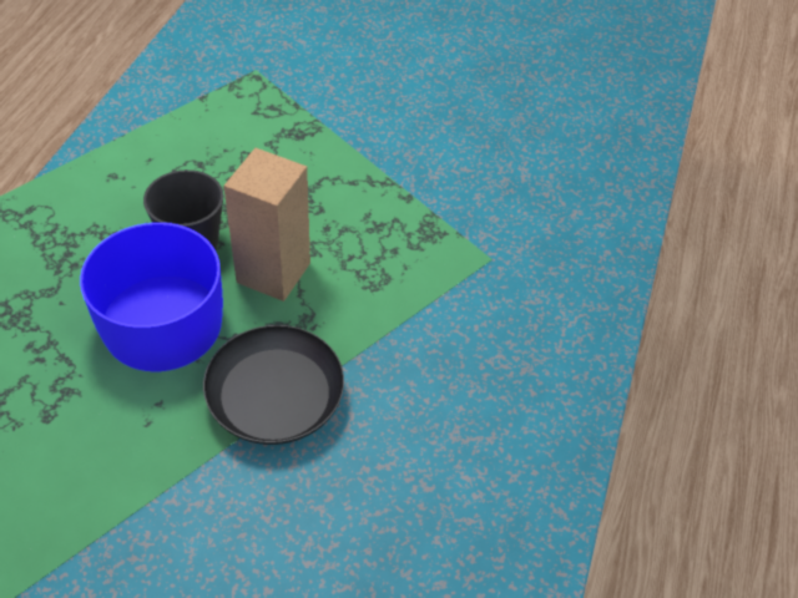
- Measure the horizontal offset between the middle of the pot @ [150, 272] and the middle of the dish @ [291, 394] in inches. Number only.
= 6.1
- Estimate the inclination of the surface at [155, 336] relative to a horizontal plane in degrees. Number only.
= 89
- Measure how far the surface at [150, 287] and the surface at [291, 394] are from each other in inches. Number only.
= 8.3
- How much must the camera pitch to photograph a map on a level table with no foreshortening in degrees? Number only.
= 39
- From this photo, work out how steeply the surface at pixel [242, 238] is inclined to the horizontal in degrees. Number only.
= 90
